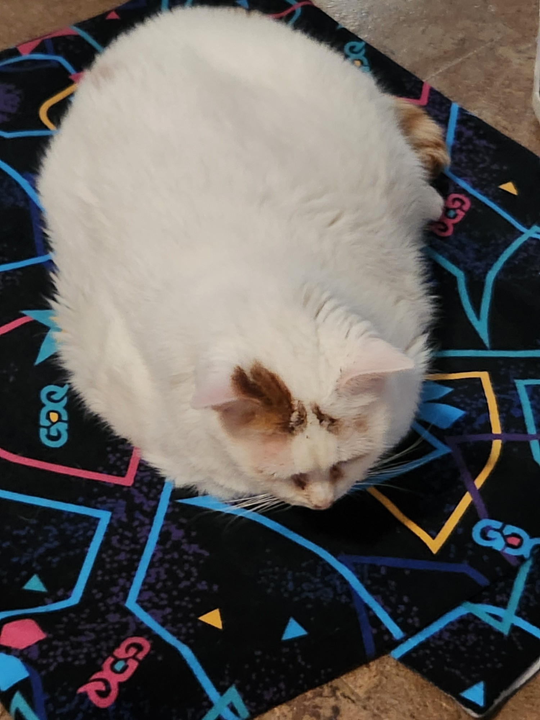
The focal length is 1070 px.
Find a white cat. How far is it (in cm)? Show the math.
Position in the image: (244, 255)
Edge pixels: (193, 10), (294, 504)
Apparent size = √((294 − 193)² + (504 − 10)²) = 504 px
True size ≈ 36.0 cm
Distance = focal length × true size ÷ apparent size = 1070 × 36.0 ÷ 504 = 76.4 cm
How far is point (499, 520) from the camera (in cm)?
80.5
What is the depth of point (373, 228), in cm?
79.1
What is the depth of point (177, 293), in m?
0.728
